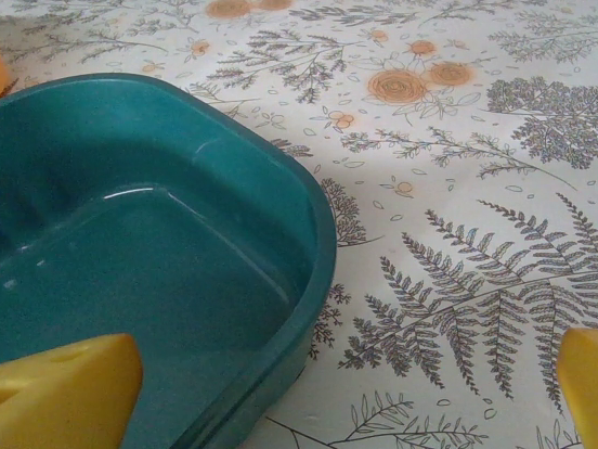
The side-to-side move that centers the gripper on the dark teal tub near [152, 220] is 10 centimetres left.
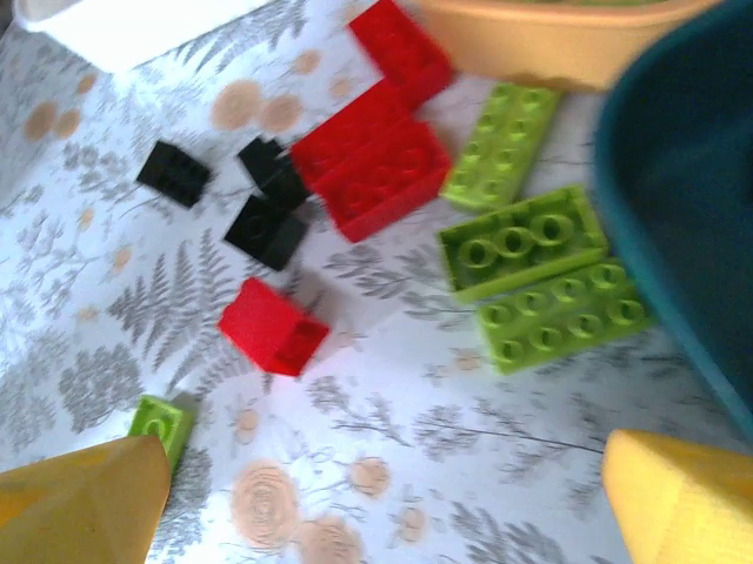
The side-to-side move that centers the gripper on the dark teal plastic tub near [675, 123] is 12 centimetres right.
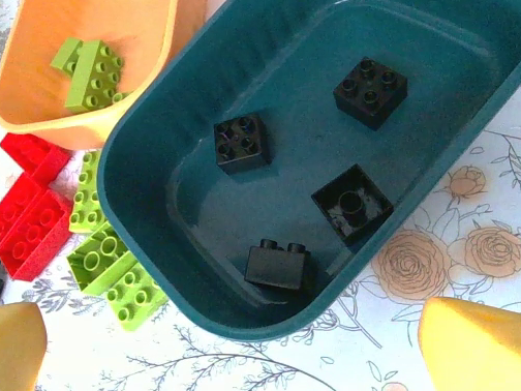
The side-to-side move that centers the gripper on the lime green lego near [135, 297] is 6 centimetres left.
